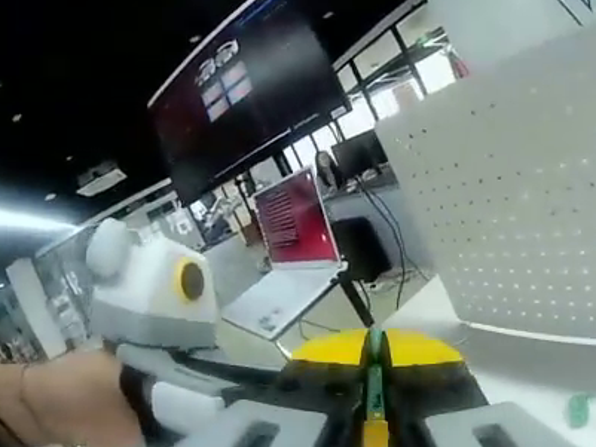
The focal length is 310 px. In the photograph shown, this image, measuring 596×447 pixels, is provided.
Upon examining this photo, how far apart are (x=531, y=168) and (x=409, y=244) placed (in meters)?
2.485

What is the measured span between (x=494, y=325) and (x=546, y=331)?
0.312ft

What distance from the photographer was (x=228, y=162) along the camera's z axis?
0.767 m

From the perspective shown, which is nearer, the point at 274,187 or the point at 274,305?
the point at 274,305

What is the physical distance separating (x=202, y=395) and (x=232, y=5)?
2.953m

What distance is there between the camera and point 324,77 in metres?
0.559

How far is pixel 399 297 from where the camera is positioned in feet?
7.407

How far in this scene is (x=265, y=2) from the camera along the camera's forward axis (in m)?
0.561

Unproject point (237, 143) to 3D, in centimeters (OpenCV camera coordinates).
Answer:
(-15.1, -18.6, 73.0)

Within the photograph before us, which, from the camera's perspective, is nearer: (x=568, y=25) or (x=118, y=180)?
(x=568, y=25)

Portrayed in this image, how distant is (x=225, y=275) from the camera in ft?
13.956

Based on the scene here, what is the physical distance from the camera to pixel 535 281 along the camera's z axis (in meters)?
0.302

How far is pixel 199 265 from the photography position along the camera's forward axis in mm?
187

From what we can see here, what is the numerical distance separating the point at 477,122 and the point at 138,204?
20.837ft

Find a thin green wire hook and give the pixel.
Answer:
[375,349]

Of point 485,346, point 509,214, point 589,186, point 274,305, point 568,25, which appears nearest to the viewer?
point 589,186

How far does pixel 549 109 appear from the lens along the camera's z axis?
7.89 inches

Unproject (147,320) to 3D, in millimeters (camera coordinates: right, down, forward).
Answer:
(-80, 51, 146)
